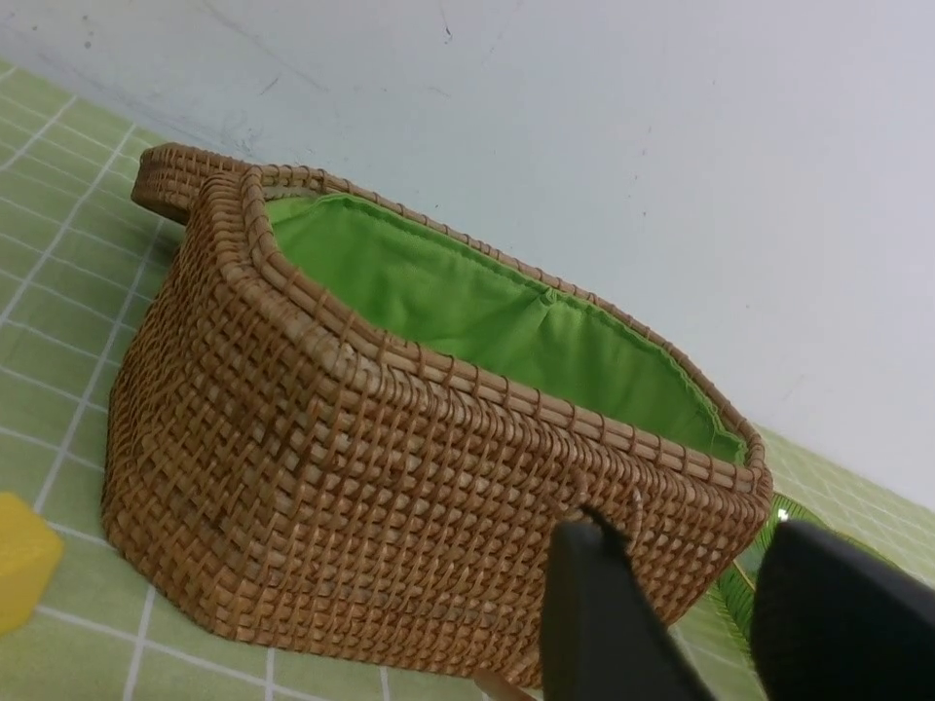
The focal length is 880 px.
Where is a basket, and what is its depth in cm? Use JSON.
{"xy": [351, 466], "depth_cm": 28.2}
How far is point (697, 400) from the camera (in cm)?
42.0
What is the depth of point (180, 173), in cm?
46.4
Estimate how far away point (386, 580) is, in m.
0.316
